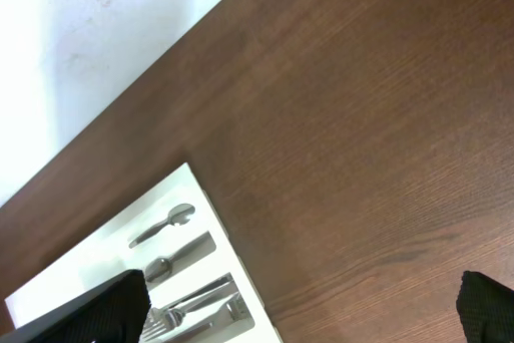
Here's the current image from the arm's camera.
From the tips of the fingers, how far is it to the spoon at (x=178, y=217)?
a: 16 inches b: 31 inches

a

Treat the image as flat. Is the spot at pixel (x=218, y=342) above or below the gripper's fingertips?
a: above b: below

b

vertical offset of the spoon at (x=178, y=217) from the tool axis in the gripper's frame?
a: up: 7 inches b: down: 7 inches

b

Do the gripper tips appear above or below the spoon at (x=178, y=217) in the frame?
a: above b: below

b

